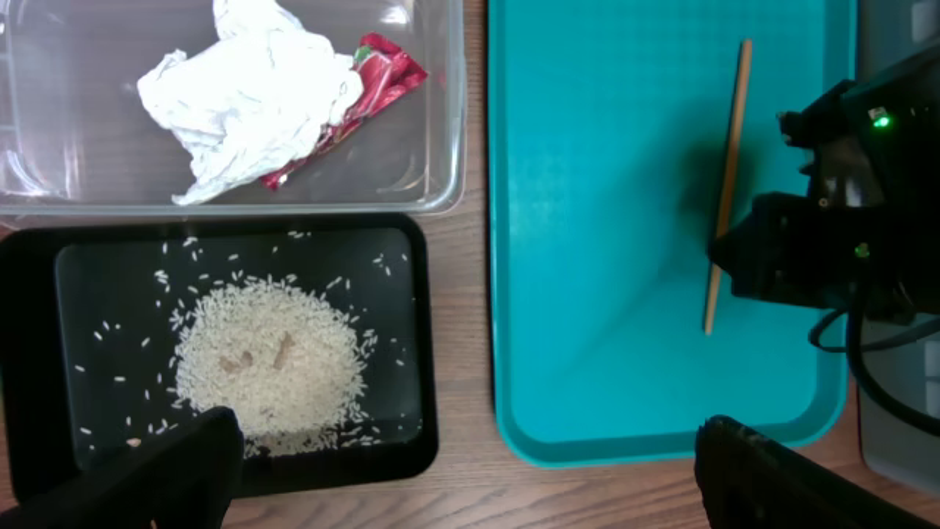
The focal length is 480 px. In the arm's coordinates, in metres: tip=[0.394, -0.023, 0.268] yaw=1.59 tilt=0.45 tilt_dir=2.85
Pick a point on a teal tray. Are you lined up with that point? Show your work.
Teal tray: at (616, 294)
Going straight down, the gripper lands at: (419, 299)
Gap right in the image: about 0.157 m
Gap up in the image: about 0.002 m
Image right, in the arm's axes = (cos(yaw), sin(yaw)) = (cos(1.59), sin(1.59)) = (-0.019, 1.000)
Image up, in the arm's axes = (-sin(yaw), cos(yaw)) = (-1.000, -0.019)
Move = gap right * image right + gap up * image up = 0.157 * (-0.019, 1.000) + 0.002 * (-1.000, -0.019) = (-0.005, 0.157) m
Target = tip + move = (0.394, -0.023) + (-0.005, 0.157) = (0.389, 0.134) m
Length of the move = sqrt((-0.005)^2 + 0.157^2) = 0.157 m
Lined up (within 0.02 m)? 0.157 >= 0.02, so no
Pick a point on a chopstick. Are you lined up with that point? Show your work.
Chopstick: at (730, 159)
Going straight down, the gripper lands at: (419, 299)
Gap right in the image: about 0.253 m
Gap up in the image: about 0.113 m
Image right, in the arm's axes = (cos(yaw), sin(yaw)) = (cos(1.59), sin(1.59)) = (-0.019, 1.000)
Image up, in the arm's axes = (-sin(yaw), cos(yaw)) = (-1.000, -0.019)
Move = gap right * image right + gap up * image up = 0.253 * (-0.019, 1.000) + 0.113 * (-1.000, -0.019) = (-0.118, 0.251) m
Target = tip + move = (0.394, -0.023) + (-0.118, 0.251) = (0.276, 0.228) m
Length of the move = sqrt((-0.118)^2 + 0.251^2) = 0.277 m
Lined up (within 0.02 m)? 0.277 >= 0.02, so no
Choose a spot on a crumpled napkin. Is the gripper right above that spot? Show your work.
Crumpled napkin: at (248, 88)
Going straight down, the gripper lands at: (419, 299)
Gap right in the image: about -0.110 m
Gap up in the image: about 0.139 m
Image right, in the arm's axes = (cos(yaw), sin(yaw)) = (cos(1.59), sin(1.59)) = (-0.019, 1.000)
Image up, in the arm's axes = (-sin(yaw), cos(yaw)) = (-1.000, -0.019)
Move = gap right * image right + gap up * image up = -0.110 * (-0.019, 1.000) + 0.139 * (-1.000, -0.019) = (-0.137, -0.113) m
Target = tip + move = (0.394, -0.023) + (-0.137, -0.113) = (0.257, -0.136) m
Length of the move = sqrt((-0.137)^2 + (-0.113)^2) = 0.178 m
Lined up (within 0.02 m)? 0.178 >= 0.02, so no
